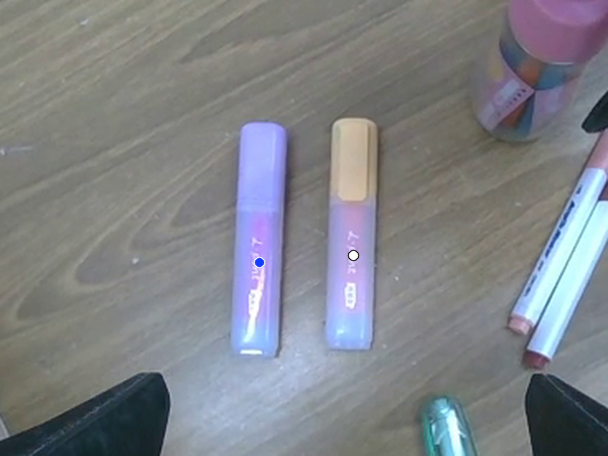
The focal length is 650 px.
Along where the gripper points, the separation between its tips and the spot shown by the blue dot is 14.0cm.
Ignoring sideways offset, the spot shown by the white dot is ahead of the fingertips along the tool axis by 14.4cm.
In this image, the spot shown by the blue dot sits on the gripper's left.
